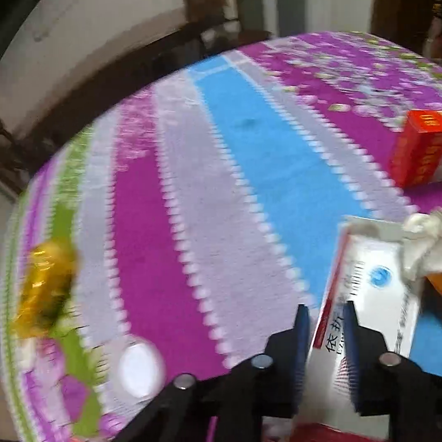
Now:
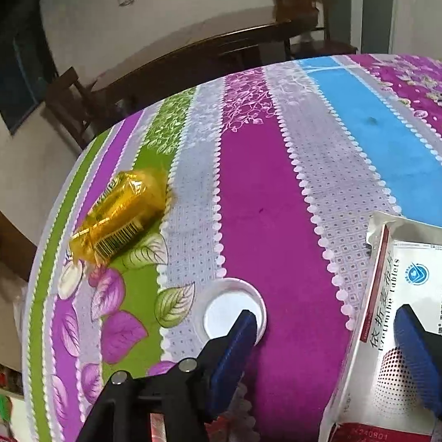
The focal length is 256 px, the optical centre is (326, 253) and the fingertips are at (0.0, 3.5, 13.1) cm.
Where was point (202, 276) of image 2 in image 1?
[111, 333]
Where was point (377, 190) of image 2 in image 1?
[243, 209]
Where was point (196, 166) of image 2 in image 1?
[96, 219]
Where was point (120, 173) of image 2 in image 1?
[35, 248]
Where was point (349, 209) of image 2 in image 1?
[214, 238]
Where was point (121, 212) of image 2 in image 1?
[41, 288]
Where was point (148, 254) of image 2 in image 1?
[71, 319]
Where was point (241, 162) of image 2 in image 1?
[129, 206]
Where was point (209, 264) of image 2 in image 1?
[114, 321]
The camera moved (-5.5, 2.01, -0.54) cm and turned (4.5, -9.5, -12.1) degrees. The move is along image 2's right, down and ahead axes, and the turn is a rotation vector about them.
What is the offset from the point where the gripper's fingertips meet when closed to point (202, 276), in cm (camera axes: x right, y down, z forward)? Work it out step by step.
Match in image 1: (111, 333)
Lens distortion: too large to triangulate
Depth by eye ~ 14.2 cm
Right of the camera ~ -7.6 cm
Down from the camera ~ 1.4 cm
From the fingertips = (right, down, depth) - fingertips = (-7.6, 1.4, 14.2) - (0.0, 3.5, 13.1) = (-7.6, -2.1, 1.1) cm
Between the fingers? no
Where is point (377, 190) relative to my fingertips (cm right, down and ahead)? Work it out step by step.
Match in image 1: (243, 209)
Lens distortion: small
With the camera's turn undone = (243, 209) rotated by (-4.5, 9.5, 12.1) degrees = (297, 219)
Parallax in x = 297 - 377 = -80 px
Pixels from centre = 297 - 326 = -29 px
Depth = (focal length * move right - pixels from centre * move ahead) / parallax = (256 * (-5.5) - (-29) * (-0.54)) / (-80) = (-1408 - 15.66) / (-80) = -1423.66 / (-80) = 17.8 cm
Right of the camera ~ 3.7 cm
Down from the camera ~ -4.6 cm
From the fingertips = (right, down, depth) - fingertips = (3.7, -4.6, 17.8) - (0.0, 3.5, 13.1) = (3.7, -8.1, 4.7) cm
Between the fingers? no
